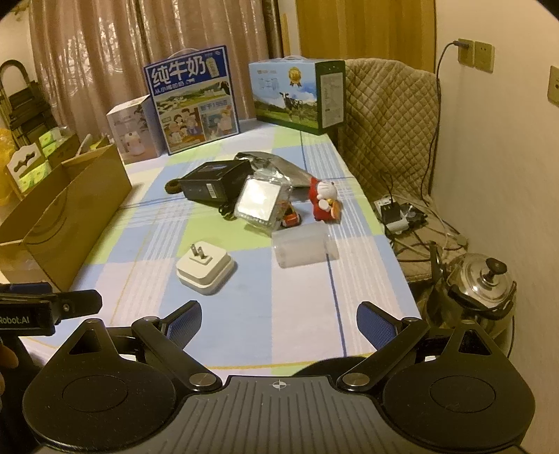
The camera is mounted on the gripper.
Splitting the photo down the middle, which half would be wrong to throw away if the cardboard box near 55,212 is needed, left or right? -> Left.
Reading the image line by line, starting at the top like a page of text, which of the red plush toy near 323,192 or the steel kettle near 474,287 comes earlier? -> The red plush toy.
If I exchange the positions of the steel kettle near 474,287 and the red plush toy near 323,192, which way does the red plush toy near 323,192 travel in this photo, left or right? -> Right.
